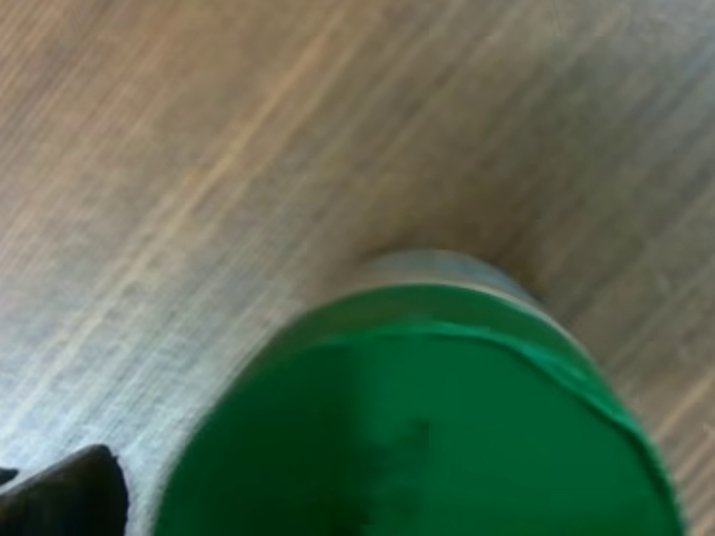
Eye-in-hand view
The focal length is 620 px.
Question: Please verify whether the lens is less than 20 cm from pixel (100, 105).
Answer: yes

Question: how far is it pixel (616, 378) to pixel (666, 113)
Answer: 6.6 cm

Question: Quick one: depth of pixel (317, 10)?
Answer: 14.7 cm

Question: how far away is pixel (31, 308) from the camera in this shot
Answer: 16.6 cm

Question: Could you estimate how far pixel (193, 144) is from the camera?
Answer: 15.5 cm

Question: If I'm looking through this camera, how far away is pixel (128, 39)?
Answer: 15.4 cm

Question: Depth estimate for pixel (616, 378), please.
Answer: 15.0 cm

